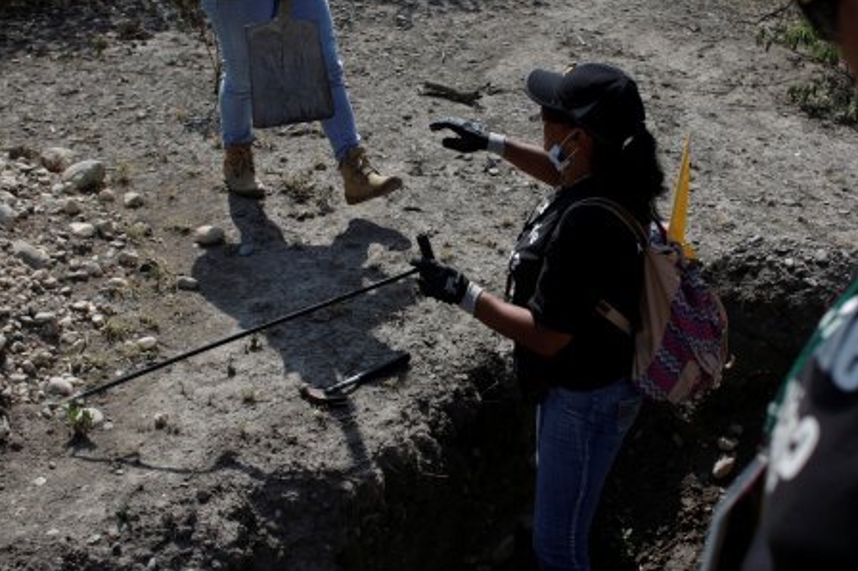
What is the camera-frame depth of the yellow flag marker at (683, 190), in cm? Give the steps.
Opposite edges: (684, 138), (689, 258)
Physical size across the view: about 30.1 cm
Size in pixels = sqrt((689 - 684)^2 + (258 - 138)^2) = 120 px
Focal length: about 1140 px
Depth = focal length * physical size / size in pixels = 1140 * 30.1 / 120 = 285.9 cm
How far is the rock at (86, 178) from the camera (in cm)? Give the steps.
Opposite edges: (60, 175), (107, 175)
Physical size across the view: about 18.1 cm
Size in pixels = 107 - 60 = 47 px
Depth = focal length * physical size / size in pixels = 1140 * 18.1 / 47 = 439.0 cm
